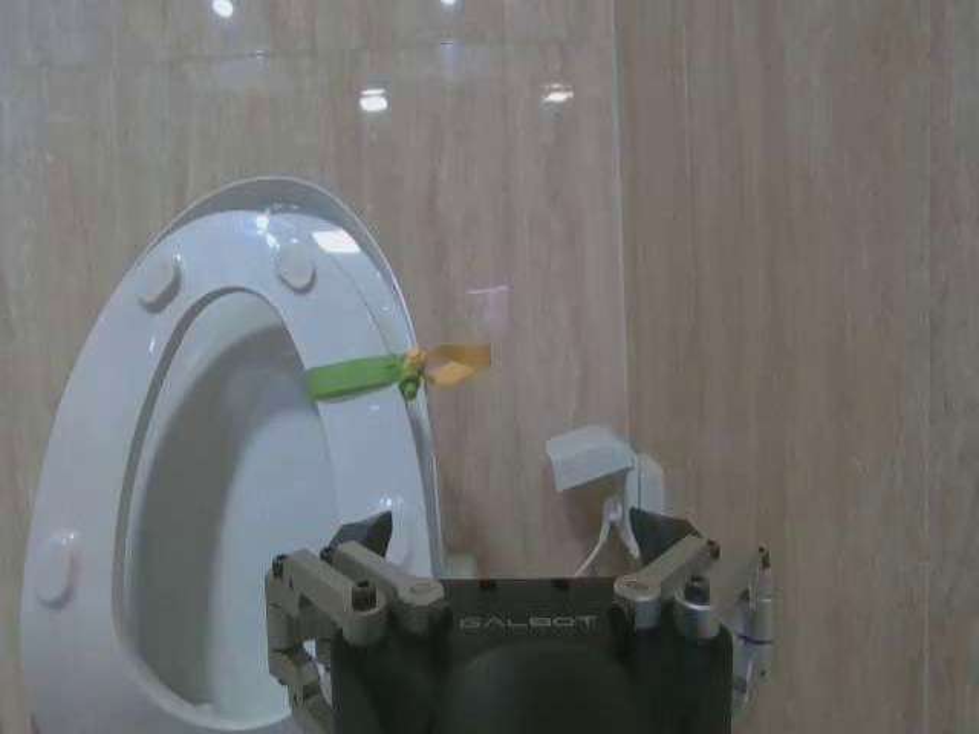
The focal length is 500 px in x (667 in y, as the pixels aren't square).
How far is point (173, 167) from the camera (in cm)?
73.9
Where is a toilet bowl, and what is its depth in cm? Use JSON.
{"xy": [195, 465], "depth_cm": 50.3}
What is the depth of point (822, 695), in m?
0.405
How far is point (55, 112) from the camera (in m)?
0.740
